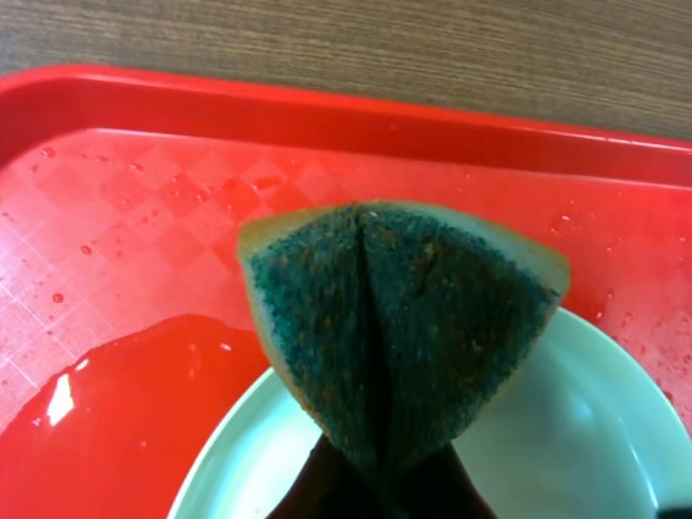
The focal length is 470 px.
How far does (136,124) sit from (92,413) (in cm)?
9.3

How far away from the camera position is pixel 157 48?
0.570 feet

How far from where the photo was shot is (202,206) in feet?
0.535

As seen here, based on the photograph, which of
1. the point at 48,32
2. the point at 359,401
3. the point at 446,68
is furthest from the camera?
the point at 446,68

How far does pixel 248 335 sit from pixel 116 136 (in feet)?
0.261

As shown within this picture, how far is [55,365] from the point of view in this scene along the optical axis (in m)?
0.146

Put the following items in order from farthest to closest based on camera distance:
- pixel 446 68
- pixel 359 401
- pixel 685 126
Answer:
pixel 685 126 > pixel 446 68 > pixel 359 401

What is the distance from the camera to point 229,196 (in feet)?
0.542

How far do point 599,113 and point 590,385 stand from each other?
124 mm

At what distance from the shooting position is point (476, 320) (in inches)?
2.78

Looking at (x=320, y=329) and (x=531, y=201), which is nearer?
(x=320, y=329)

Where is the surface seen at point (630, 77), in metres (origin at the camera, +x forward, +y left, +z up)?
(0.214, -0.138, 0.089)

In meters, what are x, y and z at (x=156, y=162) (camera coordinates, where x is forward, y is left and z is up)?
(0.163, 0.063, 0.033)

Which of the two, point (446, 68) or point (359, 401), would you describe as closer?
point (359, 401)

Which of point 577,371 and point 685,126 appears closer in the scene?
point 577,371

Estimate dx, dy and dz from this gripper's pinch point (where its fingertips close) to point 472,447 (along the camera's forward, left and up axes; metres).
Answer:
(0.069, -0.038, -0.034)

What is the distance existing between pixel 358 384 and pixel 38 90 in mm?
140

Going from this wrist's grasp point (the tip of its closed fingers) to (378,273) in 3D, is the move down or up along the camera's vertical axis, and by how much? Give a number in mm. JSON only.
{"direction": "up", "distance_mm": 32}

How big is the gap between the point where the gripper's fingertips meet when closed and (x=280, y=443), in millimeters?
68

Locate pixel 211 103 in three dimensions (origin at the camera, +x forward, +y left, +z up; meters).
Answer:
(0.160, 0.044, 0.052)

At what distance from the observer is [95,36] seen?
0.170m

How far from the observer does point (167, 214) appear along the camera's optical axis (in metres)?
0.160

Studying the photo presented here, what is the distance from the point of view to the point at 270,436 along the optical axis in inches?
5.94

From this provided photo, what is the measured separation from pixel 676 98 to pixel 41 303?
0.281m

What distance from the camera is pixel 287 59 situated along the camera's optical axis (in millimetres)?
182

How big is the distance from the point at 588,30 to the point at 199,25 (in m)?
0.176

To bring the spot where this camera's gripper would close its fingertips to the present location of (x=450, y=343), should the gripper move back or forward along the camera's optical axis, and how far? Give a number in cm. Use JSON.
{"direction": "back", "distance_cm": 2.4}
